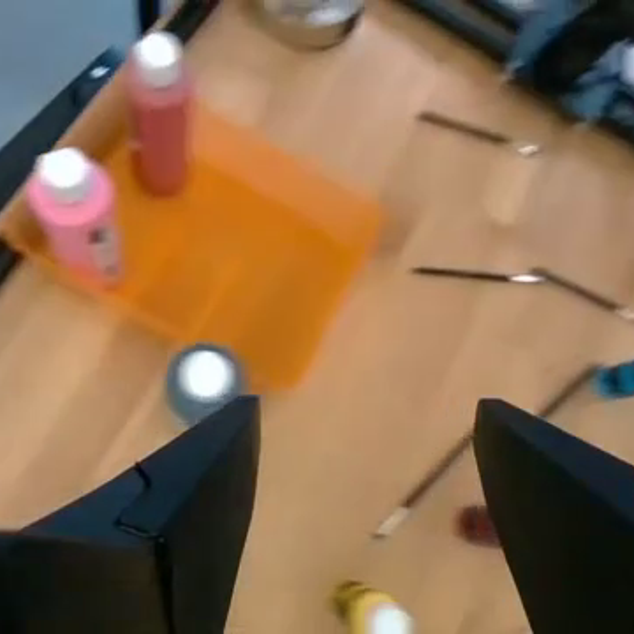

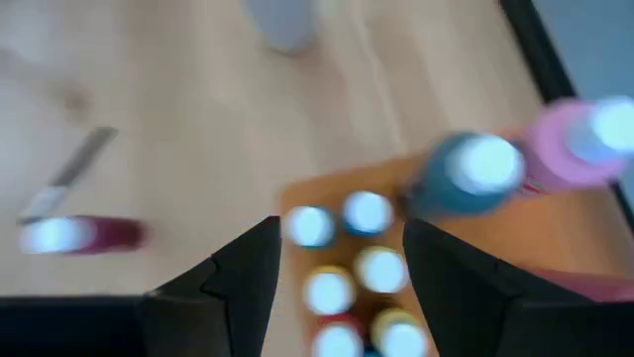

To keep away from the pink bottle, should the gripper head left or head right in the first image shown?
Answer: right
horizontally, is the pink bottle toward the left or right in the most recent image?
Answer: right
